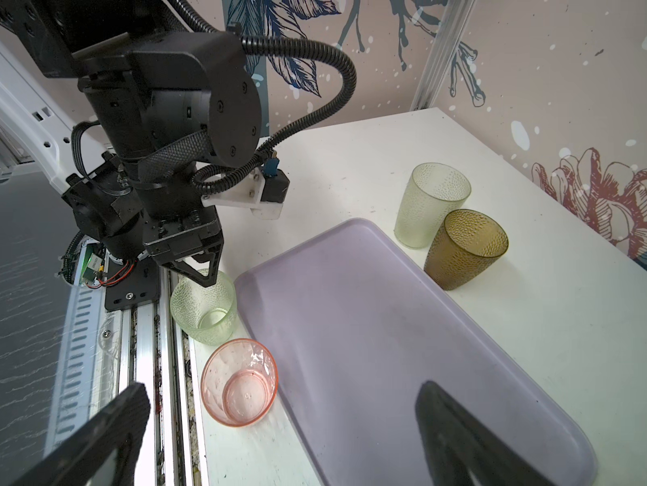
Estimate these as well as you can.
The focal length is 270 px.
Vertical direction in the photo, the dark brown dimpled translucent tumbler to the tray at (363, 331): down.
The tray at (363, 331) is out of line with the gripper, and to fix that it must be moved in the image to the left.
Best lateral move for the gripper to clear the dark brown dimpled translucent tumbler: left.
